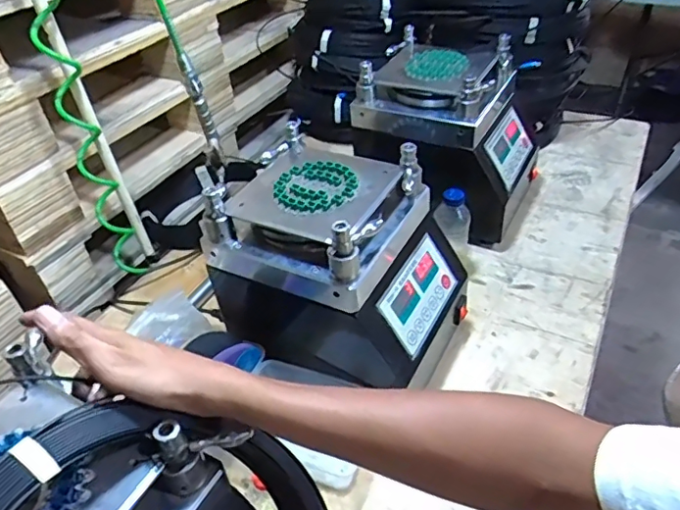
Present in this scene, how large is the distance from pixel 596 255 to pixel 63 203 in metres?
0.923

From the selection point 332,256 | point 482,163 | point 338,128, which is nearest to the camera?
point 332,256

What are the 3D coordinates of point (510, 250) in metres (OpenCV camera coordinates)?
(0.306, -0.008, 0.980)

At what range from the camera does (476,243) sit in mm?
980

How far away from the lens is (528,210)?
1039 millimetres

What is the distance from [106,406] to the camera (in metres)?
0.399

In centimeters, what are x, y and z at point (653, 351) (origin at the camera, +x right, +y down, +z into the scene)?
(98.7, 30.4, 172.5)

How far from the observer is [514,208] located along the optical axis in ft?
3.526

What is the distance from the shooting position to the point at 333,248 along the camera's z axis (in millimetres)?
581

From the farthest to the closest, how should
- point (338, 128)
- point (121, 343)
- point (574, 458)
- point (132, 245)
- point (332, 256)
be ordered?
point (338, 128) > point (132, 245) > point (332, 256) > point (121, 343) > point (574, 458)

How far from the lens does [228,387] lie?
1.279 feet

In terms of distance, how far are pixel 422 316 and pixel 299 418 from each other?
0.348 meters

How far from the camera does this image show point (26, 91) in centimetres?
84.5

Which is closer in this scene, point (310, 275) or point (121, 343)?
point (121, 343)

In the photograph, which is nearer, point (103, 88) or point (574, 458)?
point (574, 458)

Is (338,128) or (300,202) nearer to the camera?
(300,202)

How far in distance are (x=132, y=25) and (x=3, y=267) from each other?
51.2 cm

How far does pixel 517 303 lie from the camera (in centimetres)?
88.1

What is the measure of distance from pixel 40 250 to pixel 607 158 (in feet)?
3.727

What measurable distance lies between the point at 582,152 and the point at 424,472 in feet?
3.439

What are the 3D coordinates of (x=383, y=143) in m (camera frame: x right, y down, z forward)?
(0.077, -0.195, 0.961)

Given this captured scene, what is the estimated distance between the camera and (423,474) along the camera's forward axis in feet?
1.225

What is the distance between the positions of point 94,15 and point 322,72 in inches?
19.00
